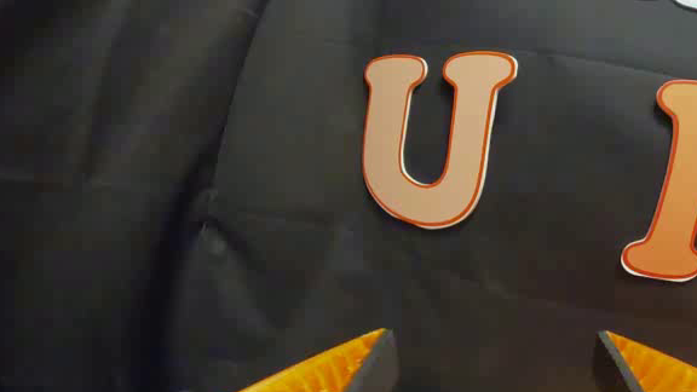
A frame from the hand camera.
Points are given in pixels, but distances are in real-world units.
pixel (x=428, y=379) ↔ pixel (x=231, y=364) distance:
16.6 inches
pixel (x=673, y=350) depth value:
14.6 inches
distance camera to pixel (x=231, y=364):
29.0 inches
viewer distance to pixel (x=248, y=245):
29.2 inches
